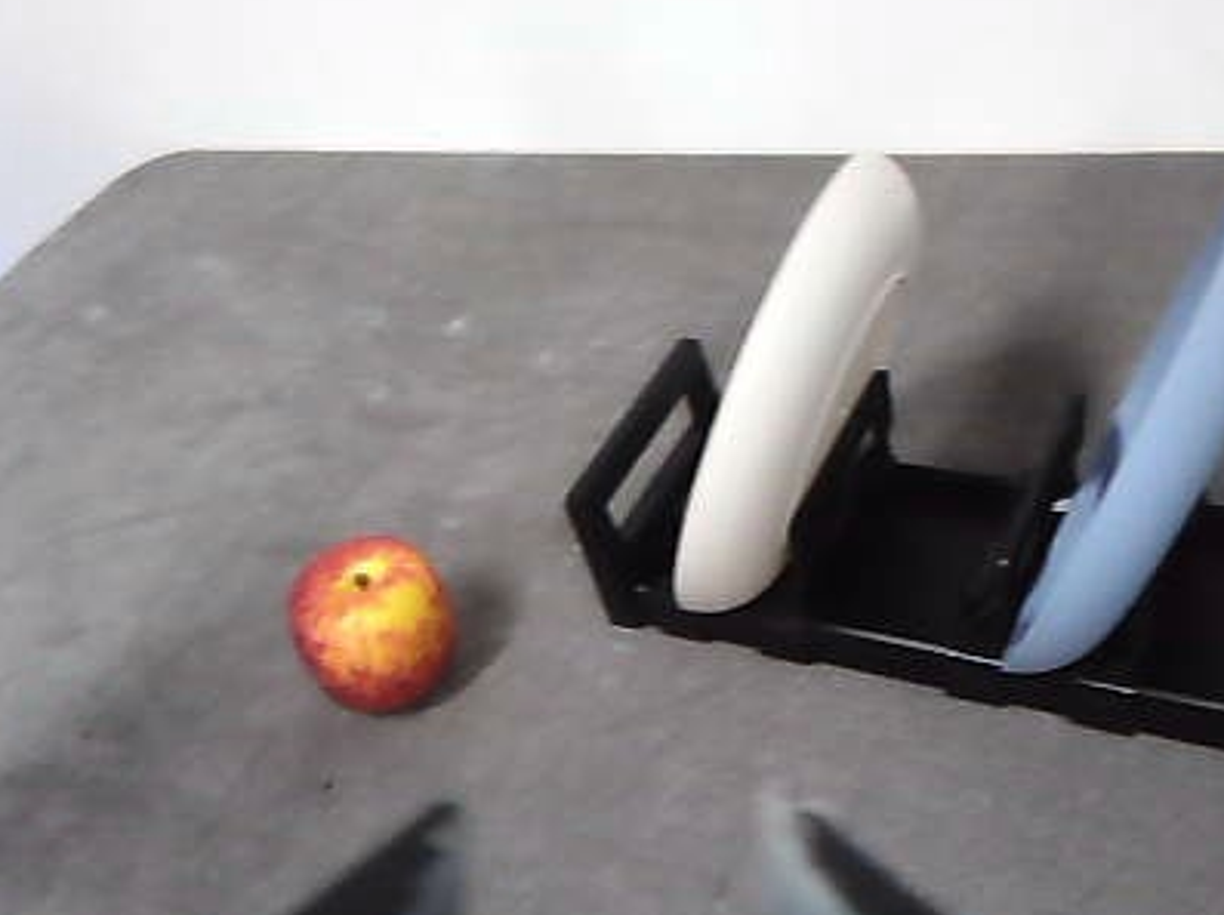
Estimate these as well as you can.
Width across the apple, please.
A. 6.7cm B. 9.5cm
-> A.
